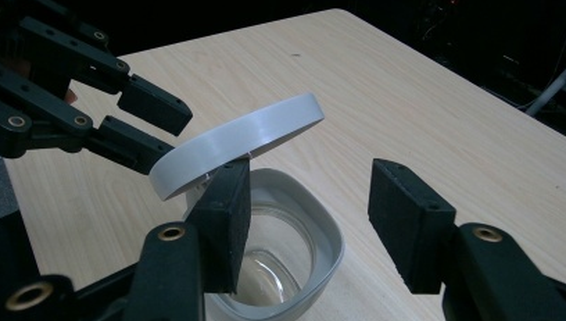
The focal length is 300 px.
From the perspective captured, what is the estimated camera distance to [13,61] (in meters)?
0.16

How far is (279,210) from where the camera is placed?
0.614ft

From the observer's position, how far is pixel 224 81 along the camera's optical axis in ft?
1.33

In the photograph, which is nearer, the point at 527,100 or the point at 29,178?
the point at 29,178

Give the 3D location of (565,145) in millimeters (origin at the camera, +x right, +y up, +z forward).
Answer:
(391, 21, 412)

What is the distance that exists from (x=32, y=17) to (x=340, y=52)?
0.42 metres

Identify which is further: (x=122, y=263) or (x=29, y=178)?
(x=29, y=178)

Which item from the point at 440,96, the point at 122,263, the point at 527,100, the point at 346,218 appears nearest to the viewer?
the point at 122,263

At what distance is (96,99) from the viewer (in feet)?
1.14

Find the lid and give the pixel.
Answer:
(235, 139)

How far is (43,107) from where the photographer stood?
0.13m

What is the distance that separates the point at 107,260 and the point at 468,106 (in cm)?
48.8

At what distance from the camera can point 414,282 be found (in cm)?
7.6

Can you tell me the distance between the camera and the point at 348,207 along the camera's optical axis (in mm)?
294

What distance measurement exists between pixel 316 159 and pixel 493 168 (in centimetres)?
21.8

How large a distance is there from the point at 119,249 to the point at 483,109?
0.50 metres

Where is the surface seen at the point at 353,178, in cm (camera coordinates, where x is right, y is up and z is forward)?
(7.5, -1.9, 32.0)

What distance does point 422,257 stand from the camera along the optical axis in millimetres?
73
